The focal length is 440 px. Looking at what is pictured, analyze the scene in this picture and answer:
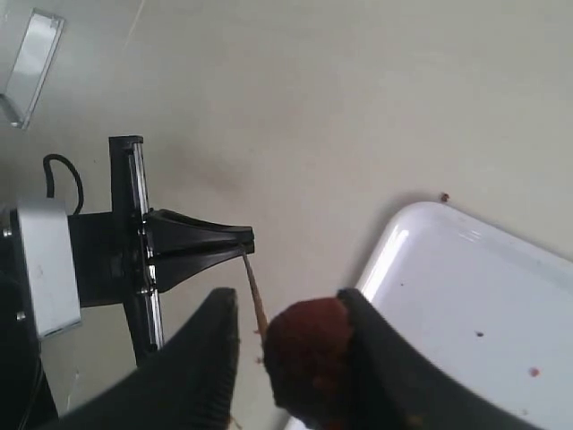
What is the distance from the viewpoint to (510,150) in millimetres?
282

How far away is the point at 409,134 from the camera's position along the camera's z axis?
335mm

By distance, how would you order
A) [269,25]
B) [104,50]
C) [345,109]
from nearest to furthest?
[345,109] → [269,25] → [104,50]

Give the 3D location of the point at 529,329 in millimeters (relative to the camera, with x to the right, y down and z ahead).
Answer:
(136, 73, 249)

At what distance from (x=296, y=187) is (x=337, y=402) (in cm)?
30.8

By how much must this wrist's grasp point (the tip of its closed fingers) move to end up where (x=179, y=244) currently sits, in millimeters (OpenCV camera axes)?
(-60, -5, 134)

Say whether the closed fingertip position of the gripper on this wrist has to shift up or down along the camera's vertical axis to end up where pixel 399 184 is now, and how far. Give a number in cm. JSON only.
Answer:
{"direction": "up", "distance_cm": 4.2}

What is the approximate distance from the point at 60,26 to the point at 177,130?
0.75 m

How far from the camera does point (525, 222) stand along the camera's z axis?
26.6cm

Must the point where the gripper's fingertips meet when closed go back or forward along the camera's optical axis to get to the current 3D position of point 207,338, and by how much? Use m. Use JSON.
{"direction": "back", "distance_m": 0.032}

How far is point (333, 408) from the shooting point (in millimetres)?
101

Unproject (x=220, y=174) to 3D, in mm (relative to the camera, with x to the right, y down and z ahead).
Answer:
(-72, -26, 492)

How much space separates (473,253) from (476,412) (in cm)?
23.3

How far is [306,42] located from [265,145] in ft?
0.36

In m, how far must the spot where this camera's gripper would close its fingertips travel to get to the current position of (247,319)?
0.30

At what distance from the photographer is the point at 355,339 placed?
0.09 metres

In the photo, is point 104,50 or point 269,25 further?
point 104,50

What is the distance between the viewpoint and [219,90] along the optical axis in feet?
1.75

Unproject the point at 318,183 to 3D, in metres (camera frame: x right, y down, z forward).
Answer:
(0.029, -0.013, 0.388)

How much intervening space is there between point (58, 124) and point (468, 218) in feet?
2.96

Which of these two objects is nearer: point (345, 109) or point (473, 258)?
point (473, 258)

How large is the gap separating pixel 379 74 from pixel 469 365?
0.23 m

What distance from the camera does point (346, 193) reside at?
0.36 meters

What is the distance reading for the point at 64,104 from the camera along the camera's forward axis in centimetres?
93.8

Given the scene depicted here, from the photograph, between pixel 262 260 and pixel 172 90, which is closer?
pixel 262 260

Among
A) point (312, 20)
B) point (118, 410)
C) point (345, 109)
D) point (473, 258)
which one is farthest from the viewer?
point (312, 20)

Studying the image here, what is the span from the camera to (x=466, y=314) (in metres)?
0.27
